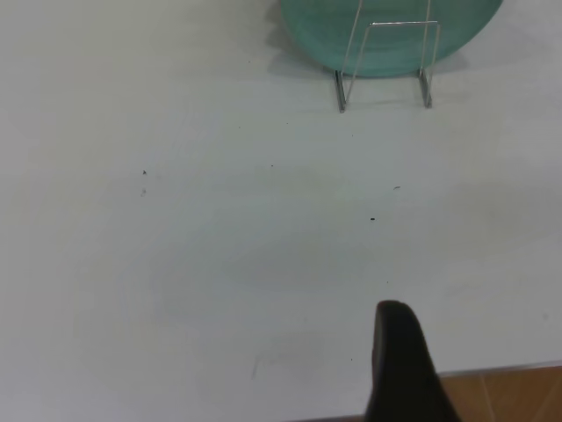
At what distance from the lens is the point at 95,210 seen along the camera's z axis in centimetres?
47.9

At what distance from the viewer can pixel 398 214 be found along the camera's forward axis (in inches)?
18.56

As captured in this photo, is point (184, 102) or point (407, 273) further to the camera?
point (184, 102)

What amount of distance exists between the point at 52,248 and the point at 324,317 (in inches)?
9.40

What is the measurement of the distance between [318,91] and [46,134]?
0.864 feet

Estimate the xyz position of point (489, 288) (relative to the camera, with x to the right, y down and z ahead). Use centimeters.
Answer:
(16.5, 5.8, 44.0)

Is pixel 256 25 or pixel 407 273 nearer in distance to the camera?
pixel 407 273

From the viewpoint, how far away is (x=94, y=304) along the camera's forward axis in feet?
1.446

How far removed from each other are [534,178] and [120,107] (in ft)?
1.286

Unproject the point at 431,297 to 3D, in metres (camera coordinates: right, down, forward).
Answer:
(0.117, 0.065, 0.438)

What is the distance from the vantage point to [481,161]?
49.4 cm

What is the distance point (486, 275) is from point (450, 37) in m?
0.222

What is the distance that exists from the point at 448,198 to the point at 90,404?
33.7 cm

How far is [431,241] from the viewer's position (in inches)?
18.10

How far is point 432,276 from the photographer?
446mm

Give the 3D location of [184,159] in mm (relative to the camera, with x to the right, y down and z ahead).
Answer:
(-95, -54, 501)

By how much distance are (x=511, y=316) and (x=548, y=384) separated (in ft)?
0.180

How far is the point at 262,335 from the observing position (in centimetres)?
42.7

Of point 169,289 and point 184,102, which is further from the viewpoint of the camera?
point 184,102

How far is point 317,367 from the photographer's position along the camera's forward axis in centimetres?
41.5

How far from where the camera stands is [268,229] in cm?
46.8
